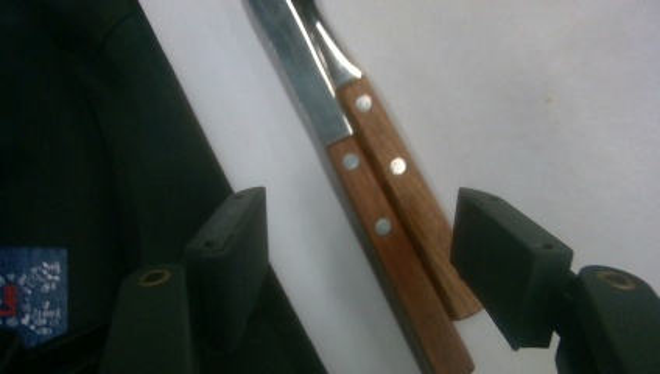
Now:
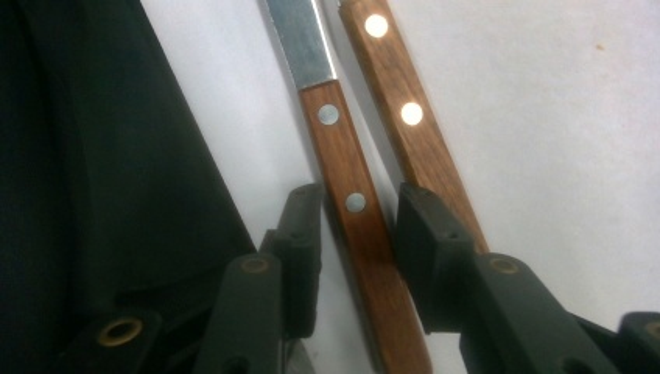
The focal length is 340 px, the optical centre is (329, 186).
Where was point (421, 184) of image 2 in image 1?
[411, 222]
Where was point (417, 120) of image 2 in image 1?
[403, 171]
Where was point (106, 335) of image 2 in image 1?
on the gripper
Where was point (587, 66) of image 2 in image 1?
[541, 115]
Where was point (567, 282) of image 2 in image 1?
hidden
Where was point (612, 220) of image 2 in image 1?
[587, 241]
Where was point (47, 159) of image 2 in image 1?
[110, 224]
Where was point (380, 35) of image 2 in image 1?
[367, 109]
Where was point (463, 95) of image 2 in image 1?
[441, 147]
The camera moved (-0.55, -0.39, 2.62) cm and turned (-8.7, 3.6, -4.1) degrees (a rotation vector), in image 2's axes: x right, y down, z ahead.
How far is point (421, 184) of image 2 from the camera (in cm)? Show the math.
Same point in image 1: (411, 222)
Lens distortion: small
Corrected for the turn = (411, 222) rotated by (8.7, -3.6, 4.1) degrees = (387, 175)
Disparity in x = 387 - 421 = -34 px
Pixels from centre = 387 - 329 = 58 px
Depth = (focal length * move right - pixels from centre * move ahead) / disparity = (340 * (-0.55) - 58 * 2.62) / (-34) = (-187 - 151.96) / (-34) = -338.96 / (-34) = 10.0 cm
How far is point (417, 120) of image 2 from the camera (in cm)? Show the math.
Same point in image 1: (403, 171)
Lens distortion: small
Corrected for the turn = (403, 171) rotated by (8.7, -3.6, 4.1) degrees = (385, 124)
Disparity in x = 385 - 417 = -32 px
Pixels from centre = 385 - 329 = 56 px
Depth = (focal length * move right - pixels from centre * move ahead) / disparity = (340 * (-0.55) - 56 * 2.62) / (-32) = (-187 - 146.72) / (-32) = -333.72 / (-32) = 10.4 cm
